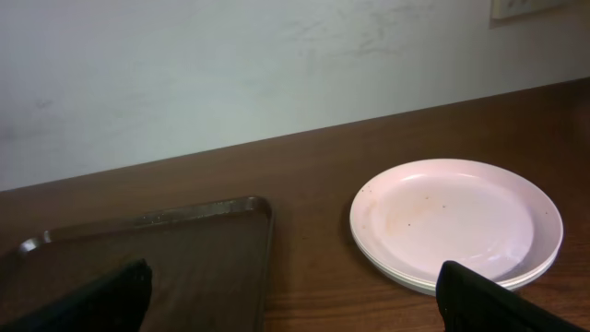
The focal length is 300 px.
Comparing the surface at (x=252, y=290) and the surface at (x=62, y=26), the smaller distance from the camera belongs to the surface at (x=252, y=290).
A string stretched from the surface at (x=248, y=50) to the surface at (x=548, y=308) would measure 53.1 cm.
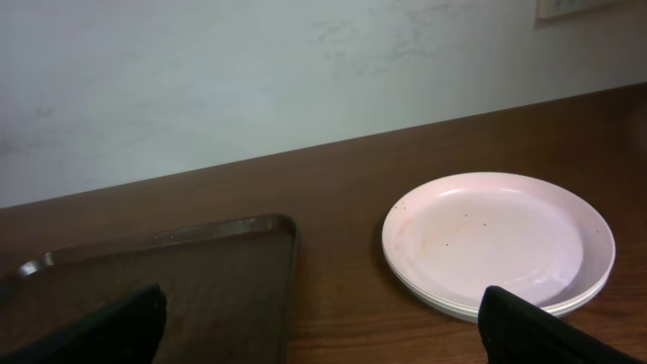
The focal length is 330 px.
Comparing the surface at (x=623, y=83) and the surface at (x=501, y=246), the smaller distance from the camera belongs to the surface at (x=501, y=246).
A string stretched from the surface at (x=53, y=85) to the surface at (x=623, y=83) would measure 99.8 cm.
